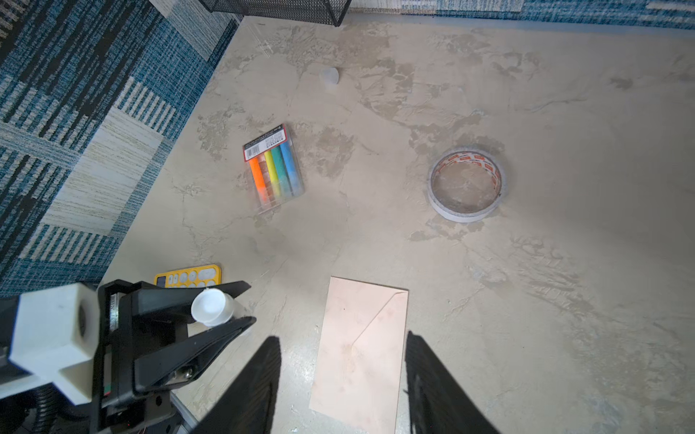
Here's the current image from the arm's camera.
**Question:** I'm curious how wide the tape roll at pixel (x=471, y=156) is.
**Answer:** Around 9.5 cm.

**Question:** Between the envelope at pixel (x=363, y=332) and the yellow calculator at pixel (x=201, y=276), which is nearer the lens?
**Answer:** The envelope.

